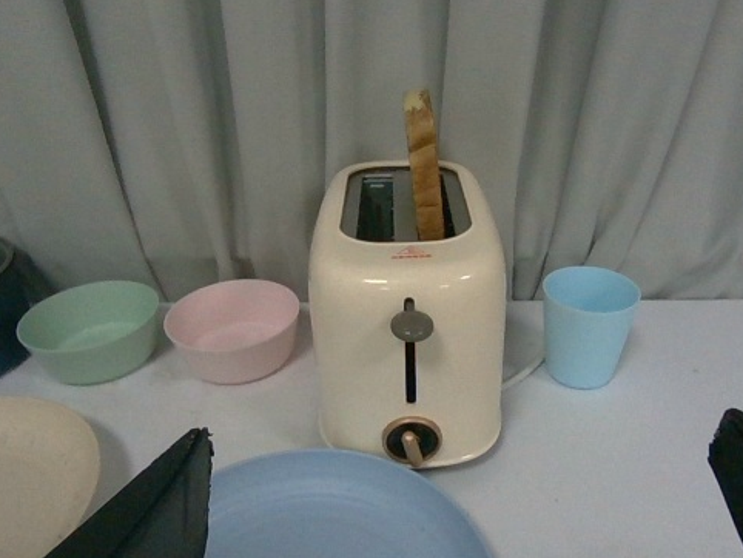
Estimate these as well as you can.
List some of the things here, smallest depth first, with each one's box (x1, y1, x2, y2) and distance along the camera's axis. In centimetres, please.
cream toaster: [308, 162, 506, 467]; 34.1 cm
bread slice: [404, 89, 445, 240]; 40.0 cm
light blue cup: [543, 267, 641, 388]; 45.8 cm
green bowl: [17, 281, 160, 385]; 57.9 cm
pink bowl: [165, 279, 301, 384]; 57.9 cm

